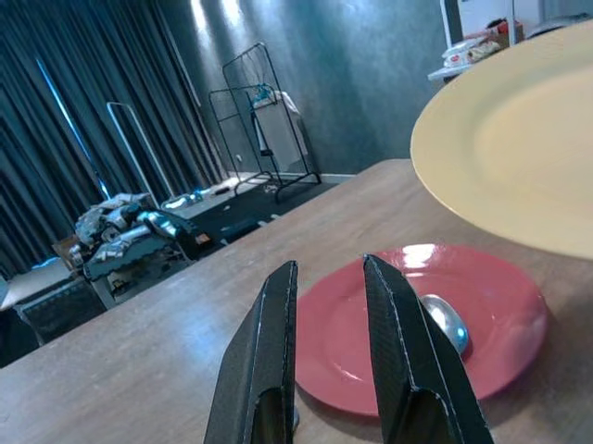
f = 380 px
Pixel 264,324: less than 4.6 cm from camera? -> no
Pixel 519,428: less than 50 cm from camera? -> yes
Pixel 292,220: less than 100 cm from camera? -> yes
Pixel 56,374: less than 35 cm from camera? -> no
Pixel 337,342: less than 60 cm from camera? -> yes
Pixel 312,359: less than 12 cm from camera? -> no
